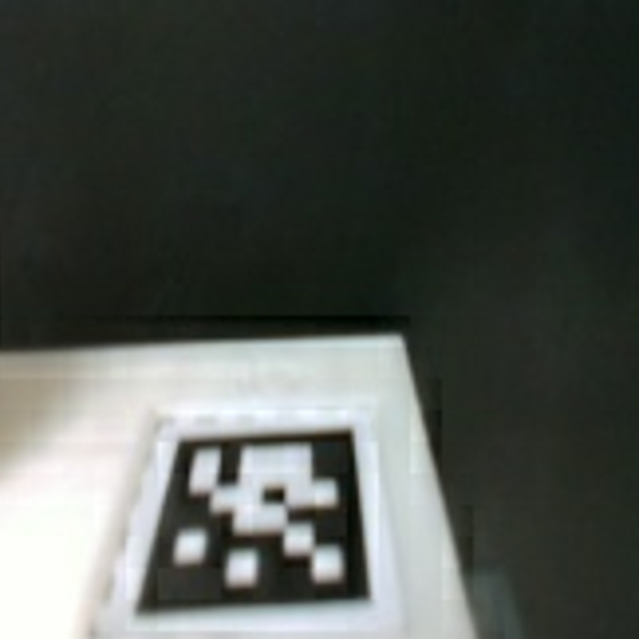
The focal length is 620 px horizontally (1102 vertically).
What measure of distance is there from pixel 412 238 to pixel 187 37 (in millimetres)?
40

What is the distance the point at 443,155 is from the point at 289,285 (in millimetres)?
28

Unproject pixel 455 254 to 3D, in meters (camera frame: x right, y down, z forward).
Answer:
(0.023, -0.006, 0.103)

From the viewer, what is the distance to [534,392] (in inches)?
4.28

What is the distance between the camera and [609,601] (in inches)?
4.61

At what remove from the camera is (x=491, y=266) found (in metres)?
0.10

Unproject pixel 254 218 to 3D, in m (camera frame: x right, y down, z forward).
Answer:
(-0.011, -0.009, 0.100)

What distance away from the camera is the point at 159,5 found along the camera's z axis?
0.09 meters

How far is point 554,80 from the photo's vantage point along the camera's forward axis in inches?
3.91

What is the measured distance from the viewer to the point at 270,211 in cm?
10.0

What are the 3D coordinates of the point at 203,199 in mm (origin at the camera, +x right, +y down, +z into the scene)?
(-19, -11, 99)

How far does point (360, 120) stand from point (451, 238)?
19mm

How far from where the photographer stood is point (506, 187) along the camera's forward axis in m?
0.10

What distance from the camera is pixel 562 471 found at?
0.11 metres

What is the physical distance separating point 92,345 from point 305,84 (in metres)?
0.04

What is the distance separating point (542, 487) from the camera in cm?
11.2

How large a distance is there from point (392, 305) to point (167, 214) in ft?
0.12
